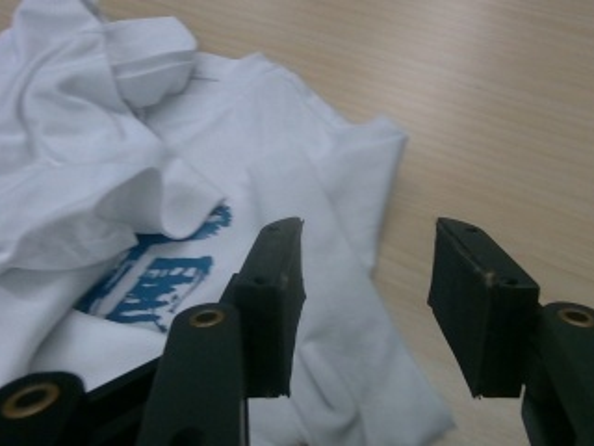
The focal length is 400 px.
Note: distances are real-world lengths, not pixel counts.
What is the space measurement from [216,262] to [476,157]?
138 mm

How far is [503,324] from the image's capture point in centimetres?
6.9

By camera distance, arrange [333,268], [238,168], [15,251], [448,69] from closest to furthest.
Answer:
1. [15,251]
2. [333,268]
3. [238,168]
4. [448,69]

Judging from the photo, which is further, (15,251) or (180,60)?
(180,60)

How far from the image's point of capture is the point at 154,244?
0.171m

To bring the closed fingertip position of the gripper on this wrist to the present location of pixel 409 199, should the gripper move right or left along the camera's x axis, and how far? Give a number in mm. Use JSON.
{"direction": "right", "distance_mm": 34}

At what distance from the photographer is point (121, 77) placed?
0.209m

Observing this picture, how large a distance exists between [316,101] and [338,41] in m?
0.064

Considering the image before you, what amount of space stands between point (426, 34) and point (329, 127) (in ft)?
0.377

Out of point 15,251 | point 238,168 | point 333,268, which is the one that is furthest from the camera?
point 238,168

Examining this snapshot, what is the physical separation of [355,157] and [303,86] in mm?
58

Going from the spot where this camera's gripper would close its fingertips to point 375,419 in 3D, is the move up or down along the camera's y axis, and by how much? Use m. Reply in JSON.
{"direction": "down", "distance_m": 0.059}

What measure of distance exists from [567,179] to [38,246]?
0.225m

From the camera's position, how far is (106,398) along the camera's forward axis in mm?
63

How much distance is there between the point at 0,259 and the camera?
12.9 cm

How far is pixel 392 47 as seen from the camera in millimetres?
253

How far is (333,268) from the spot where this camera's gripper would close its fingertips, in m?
0.050

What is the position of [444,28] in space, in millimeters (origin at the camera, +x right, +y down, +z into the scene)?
(100, -132, 265)

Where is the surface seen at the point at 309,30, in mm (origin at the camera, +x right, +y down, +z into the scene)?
(8, -127, 265)

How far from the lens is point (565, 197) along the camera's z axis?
18.4 centimetres

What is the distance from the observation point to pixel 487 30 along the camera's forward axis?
0.870 feet

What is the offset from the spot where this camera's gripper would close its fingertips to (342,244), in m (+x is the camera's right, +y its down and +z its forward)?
(0.001, 0.002, 0.055)

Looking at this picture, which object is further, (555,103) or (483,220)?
(555,103)

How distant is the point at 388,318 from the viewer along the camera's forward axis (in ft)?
0.481

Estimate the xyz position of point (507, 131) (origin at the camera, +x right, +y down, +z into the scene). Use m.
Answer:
(0.115, -0.050, 0.210)

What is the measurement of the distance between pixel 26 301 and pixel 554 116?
26.4cm

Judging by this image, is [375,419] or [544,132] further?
[544,132]
